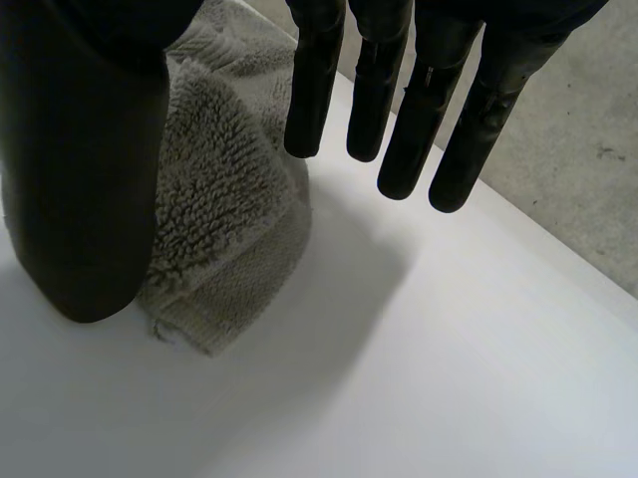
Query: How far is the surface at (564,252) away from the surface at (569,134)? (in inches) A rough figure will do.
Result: 5in
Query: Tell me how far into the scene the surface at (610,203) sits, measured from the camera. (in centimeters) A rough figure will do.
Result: 45cm
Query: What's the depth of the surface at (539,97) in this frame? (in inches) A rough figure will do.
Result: 18in
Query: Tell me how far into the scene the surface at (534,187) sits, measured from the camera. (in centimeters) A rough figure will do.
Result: 48cm
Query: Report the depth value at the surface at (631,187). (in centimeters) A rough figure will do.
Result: 44cm
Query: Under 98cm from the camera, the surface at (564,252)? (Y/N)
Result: Y
